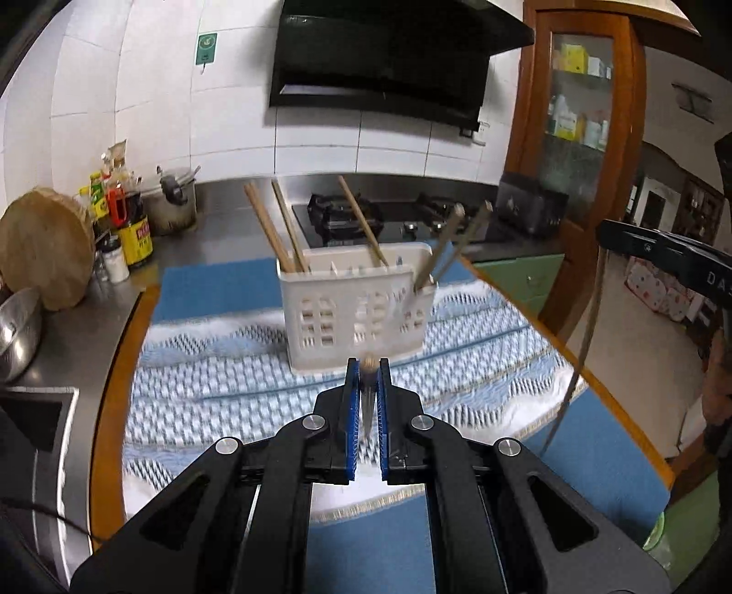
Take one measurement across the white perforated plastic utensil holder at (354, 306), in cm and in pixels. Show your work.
Real size ~ 18.4 cm
Edge pixels: (284, 314), (433, 297)
Apparent size = sqrt((433 - 284)**2 + (314 - 297)**2) = 150 px
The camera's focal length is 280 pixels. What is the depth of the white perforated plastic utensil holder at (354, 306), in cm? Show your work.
Distance = focal length * real size / apparent size = 280 * 18.4 / 150 = 34.3 cm
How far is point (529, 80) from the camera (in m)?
0.965
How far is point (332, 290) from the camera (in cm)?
29.2
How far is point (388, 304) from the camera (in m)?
0.328
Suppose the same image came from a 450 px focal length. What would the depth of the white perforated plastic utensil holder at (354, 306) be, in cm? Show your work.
Distance = focal length * real size / apparent size = 450 * 18.4 / 150 = 55.2 cm
